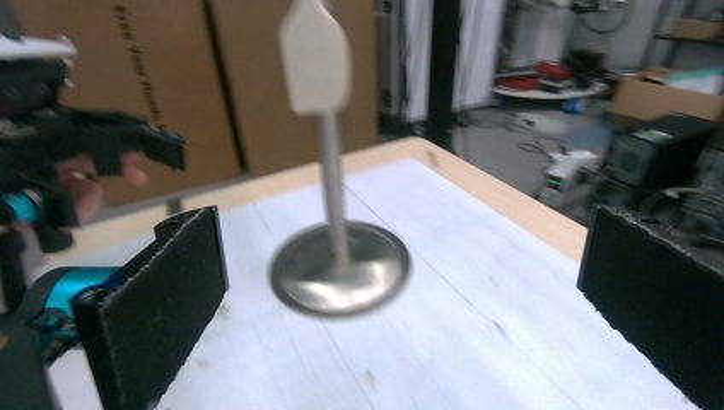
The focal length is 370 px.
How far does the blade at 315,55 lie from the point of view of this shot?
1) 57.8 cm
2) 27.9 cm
2) 27.9 cm

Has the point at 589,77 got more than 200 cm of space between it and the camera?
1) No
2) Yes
2) Yes

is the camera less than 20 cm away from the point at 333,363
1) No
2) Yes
1) No

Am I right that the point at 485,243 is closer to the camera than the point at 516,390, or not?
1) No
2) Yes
1) No

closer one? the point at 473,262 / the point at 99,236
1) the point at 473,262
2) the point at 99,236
1) the point at 473,262

